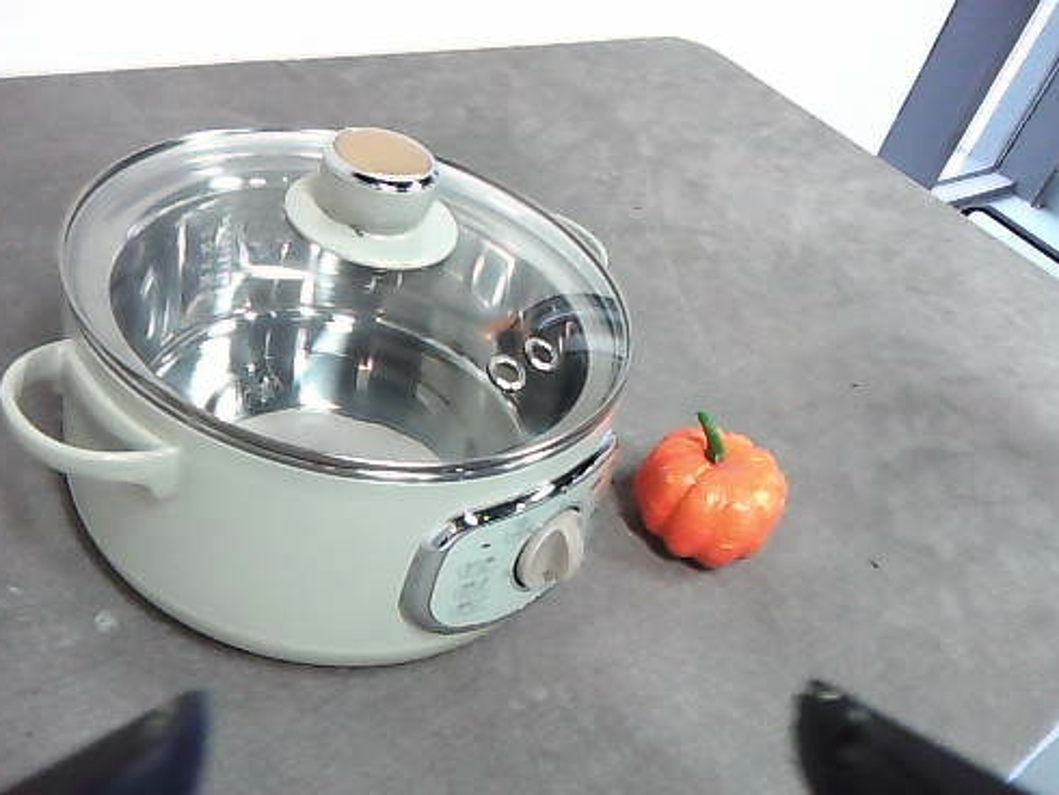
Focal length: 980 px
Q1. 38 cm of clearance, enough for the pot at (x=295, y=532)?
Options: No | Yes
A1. Yes

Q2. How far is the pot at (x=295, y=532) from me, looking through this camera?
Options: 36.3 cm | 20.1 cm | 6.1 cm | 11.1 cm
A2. 36.3 cm

